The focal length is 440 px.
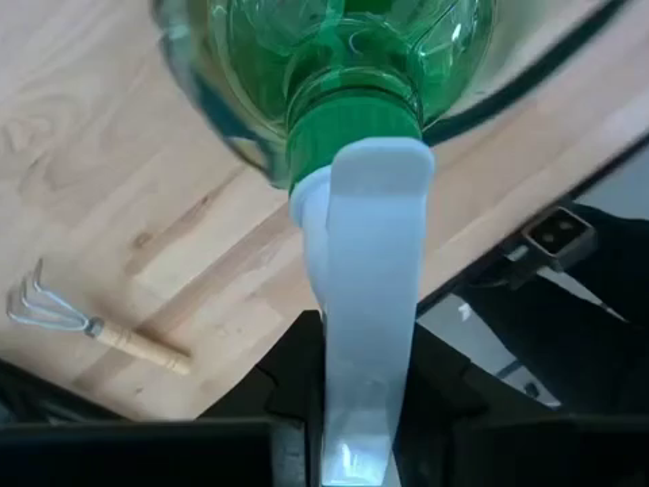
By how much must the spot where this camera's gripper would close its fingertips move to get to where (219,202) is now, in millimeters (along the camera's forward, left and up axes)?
(214, 83, 51)

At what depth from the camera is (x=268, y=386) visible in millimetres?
67

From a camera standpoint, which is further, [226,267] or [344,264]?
[226,267]

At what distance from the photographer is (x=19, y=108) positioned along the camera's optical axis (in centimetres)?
25.3

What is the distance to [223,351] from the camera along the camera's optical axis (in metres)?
0.401

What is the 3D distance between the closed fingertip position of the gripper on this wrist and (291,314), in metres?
0.299

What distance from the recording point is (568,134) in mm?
393

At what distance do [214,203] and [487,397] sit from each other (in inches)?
11.22

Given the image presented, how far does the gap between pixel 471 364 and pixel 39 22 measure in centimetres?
28.3

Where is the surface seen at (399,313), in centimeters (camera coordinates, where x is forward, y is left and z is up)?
(7.3, -1.2, -1.1)

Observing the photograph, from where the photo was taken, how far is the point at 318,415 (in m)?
0.075

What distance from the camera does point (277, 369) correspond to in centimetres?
7.2

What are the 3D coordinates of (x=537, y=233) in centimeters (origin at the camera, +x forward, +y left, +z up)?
(41.9, -19.8, 0.9)

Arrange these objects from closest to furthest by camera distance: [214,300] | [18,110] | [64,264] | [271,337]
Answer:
[18,110]
[64,264]
[214,300]
[271,337]

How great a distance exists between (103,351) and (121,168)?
16.6cm

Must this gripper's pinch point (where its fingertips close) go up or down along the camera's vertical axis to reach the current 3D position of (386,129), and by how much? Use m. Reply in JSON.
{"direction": "up", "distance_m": 0.040}

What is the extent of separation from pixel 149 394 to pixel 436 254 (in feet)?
0.986

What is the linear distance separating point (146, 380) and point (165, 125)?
0.780 feet

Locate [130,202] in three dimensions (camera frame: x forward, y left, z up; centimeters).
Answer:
(30.3, 13.8, 2.9)

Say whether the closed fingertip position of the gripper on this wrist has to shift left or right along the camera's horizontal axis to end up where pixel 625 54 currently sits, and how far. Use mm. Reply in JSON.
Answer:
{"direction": "right", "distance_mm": 239}

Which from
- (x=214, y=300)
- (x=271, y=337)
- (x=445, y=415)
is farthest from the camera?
(x=271, y=337)

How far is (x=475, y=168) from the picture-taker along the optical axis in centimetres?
38.2

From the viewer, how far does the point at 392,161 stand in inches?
2.47

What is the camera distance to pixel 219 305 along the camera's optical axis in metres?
0.373

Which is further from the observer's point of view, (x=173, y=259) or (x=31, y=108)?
(x=173, y=259)

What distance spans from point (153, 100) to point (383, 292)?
0.839ft

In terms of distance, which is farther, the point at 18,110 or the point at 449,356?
the point at 18,110
